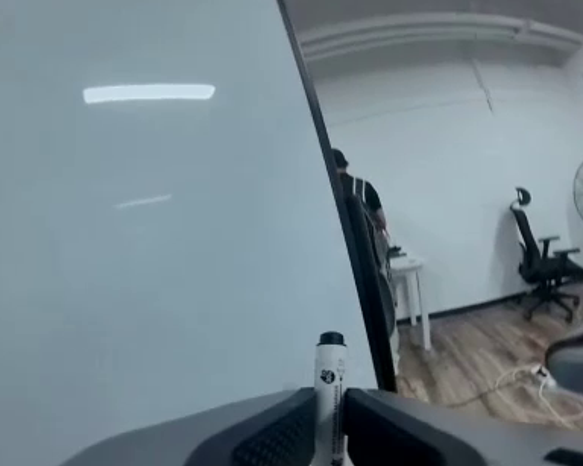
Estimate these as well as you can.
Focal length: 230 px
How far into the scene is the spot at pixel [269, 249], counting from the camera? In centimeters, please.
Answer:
Maybe 14.6 centimeters.
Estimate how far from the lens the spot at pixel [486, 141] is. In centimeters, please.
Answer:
It's about 186.9 centimeters away.
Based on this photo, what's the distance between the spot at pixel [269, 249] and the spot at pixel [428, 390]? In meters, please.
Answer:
Approximately 1.683 meters.
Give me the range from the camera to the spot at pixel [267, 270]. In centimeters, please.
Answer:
14.0 centimeters or so.
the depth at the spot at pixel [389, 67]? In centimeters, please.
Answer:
Close to 215.0 centimeters.
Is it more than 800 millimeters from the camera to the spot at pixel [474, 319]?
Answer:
Yes
